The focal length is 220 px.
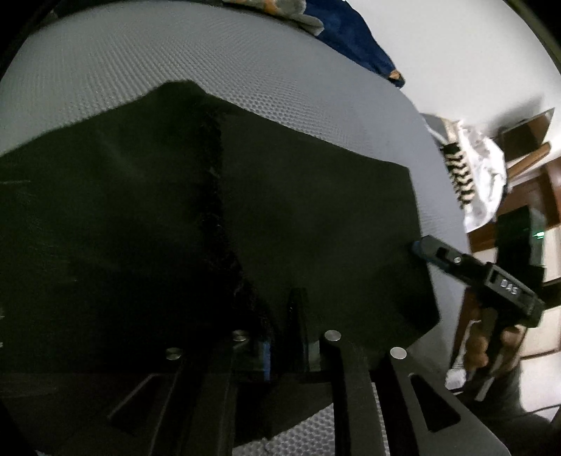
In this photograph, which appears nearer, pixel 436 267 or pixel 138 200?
pixel 138 200

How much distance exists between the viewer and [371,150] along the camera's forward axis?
24.6 cm

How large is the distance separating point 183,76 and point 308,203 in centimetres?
15.5

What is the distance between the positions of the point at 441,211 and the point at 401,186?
21.3 cm

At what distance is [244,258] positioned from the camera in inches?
4.79

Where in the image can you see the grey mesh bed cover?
(175, 63)

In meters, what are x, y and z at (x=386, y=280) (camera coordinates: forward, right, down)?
(0.184, 0.099, 0.042)

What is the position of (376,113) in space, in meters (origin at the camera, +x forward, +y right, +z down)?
(0.300, 0.162, -0.209)

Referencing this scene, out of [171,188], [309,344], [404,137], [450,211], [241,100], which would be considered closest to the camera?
[309,344]

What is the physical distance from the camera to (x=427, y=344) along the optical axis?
0.22 meters

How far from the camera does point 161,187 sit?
0.352 ft

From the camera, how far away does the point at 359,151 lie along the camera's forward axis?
0.749 feet

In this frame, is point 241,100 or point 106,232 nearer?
point 106,232

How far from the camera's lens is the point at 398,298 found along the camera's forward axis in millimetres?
186

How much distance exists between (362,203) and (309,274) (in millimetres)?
95

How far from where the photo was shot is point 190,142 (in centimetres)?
12.2

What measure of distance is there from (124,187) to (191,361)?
0.314ft

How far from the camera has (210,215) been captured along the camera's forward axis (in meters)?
0.12
